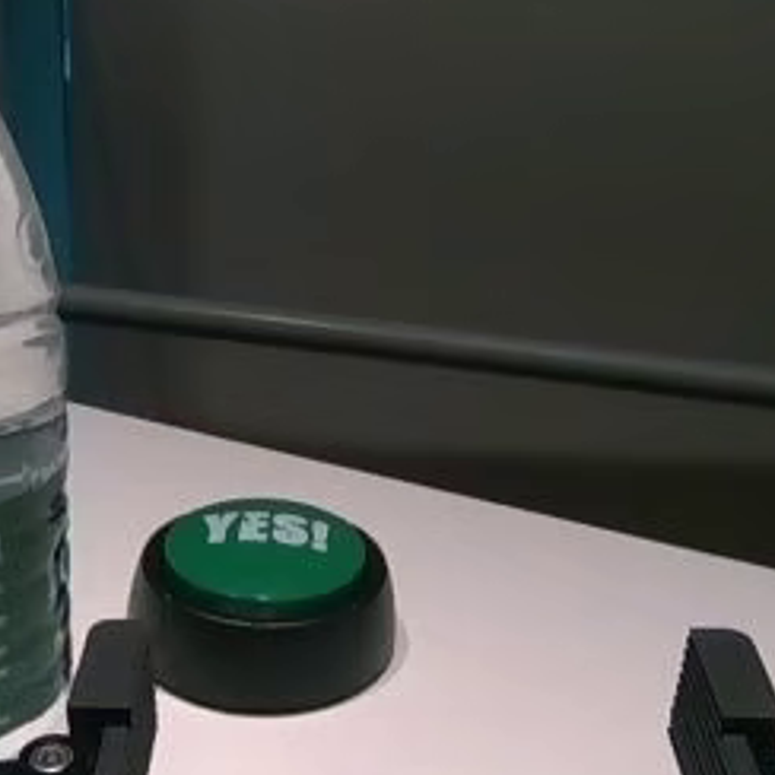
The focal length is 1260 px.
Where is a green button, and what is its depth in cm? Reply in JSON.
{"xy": [268, 557], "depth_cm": 39.5}
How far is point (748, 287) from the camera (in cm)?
85.8
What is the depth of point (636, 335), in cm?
89.8
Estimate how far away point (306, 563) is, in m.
0.393
